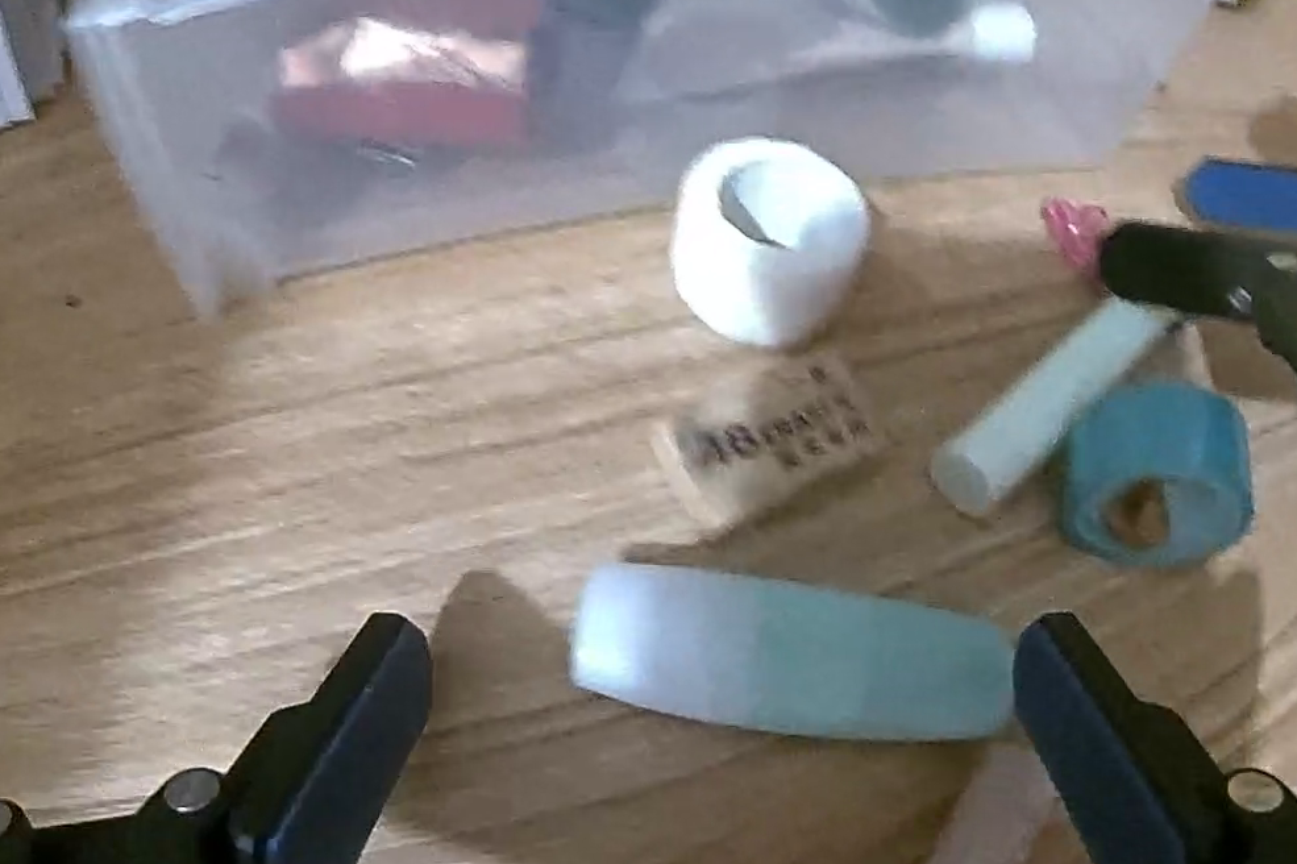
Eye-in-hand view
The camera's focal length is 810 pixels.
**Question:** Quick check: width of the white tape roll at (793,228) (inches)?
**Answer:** 1.4

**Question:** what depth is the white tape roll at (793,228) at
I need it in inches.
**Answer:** 6.4

